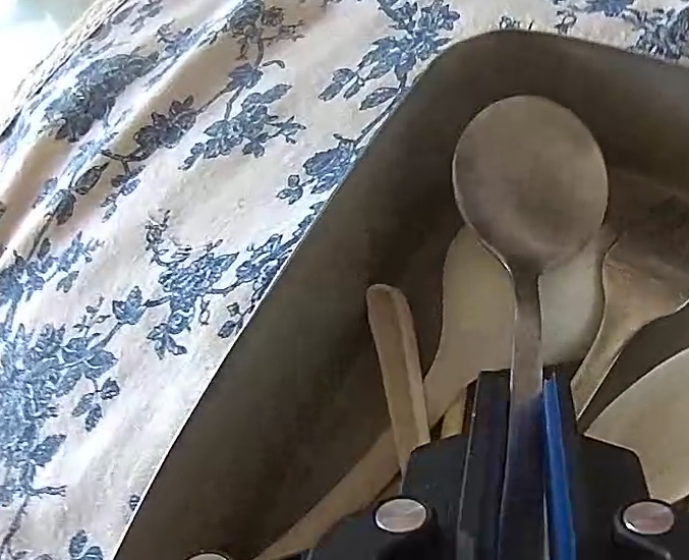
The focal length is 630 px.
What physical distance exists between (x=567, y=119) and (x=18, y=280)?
0.248 m

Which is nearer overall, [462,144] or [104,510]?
[462,144]

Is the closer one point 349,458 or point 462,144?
point 462,144

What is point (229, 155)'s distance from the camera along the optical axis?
257 millimetres

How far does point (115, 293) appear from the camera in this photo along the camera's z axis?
9.52 inches

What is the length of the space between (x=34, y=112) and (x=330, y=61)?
0.194 m

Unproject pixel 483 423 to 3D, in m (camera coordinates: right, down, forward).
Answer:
(0.023, 0.025, 0.104)

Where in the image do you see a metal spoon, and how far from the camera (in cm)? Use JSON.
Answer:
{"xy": [528, 191], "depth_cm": 15.2}

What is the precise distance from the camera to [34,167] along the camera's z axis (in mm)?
305

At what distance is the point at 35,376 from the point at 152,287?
0.066m

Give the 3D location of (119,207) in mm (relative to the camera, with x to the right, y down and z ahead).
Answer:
(-102, -30, 266)

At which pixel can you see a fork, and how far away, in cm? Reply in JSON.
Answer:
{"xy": [640, 283], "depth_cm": 16.7}

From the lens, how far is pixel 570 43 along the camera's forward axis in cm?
15.9

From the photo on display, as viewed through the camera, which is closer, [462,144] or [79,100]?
[462,144]

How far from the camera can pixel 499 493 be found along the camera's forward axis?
0.087m

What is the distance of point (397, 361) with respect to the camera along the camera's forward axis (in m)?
0.171

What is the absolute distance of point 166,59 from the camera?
0.313m

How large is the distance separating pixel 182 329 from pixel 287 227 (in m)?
0.053

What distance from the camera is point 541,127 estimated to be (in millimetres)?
155
